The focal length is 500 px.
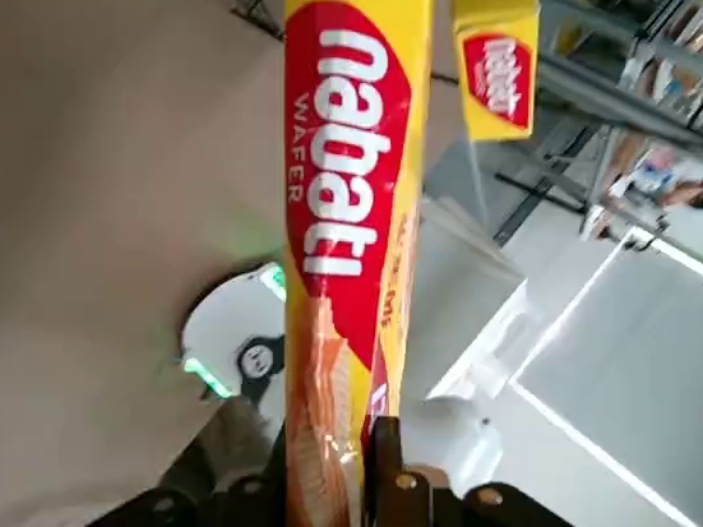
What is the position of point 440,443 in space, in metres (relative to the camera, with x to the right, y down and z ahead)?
(0.092, 0.186, 0.505)

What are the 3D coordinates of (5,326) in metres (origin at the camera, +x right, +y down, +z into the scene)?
(-0.314, 0.057, 0.459)

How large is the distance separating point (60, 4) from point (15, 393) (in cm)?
38.4

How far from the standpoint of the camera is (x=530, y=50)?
0.219 metres

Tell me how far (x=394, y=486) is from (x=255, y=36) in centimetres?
44.9

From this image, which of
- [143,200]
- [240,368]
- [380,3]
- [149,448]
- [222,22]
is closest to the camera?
[380,3]

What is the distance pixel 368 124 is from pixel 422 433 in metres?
0.475

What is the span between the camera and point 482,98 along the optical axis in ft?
0.826

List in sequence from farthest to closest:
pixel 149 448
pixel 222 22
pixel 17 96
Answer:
pixel 149 448, pixel 222 22, pixel 17 96

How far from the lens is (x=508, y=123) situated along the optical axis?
0.266 meters

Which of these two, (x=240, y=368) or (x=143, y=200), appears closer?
(x=143, y=200)

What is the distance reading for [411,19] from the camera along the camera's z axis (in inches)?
3.77

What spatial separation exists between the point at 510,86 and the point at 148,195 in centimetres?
36.7

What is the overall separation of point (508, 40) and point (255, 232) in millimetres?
466

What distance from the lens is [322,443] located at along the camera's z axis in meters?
0.102

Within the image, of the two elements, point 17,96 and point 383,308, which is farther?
point 17,96

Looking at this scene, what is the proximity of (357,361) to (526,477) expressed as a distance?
10.429 ft

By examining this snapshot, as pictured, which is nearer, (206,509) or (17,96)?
(206,509)

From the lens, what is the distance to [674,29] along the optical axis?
154.4cm

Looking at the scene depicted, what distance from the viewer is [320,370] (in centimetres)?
10.0

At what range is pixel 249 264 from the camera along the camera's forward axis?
669 millimetres

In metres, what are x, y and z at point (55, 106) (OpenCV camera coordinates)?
(-0.221, -0.117, 0.376)

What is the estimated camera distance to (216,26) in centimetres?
42.7
